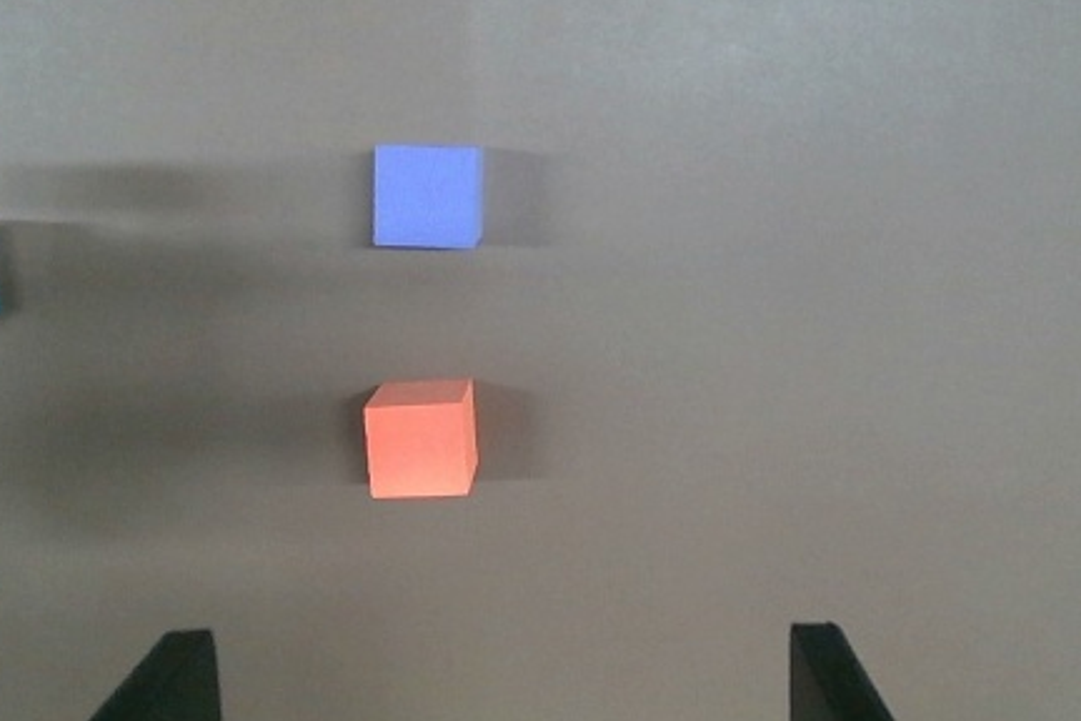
Operator: If this picture were rotated 90 degrees clockwise, which of the orange block seen at (416, 421) or the blue block seen at (426, 186) would be further left?
Robot: the orange block
Operator: Scanning the photo from top to bottom, which of the blue block seen at (426, 186) or the orange block seen at (416, 421) would you reach first?
Robot: the blue block
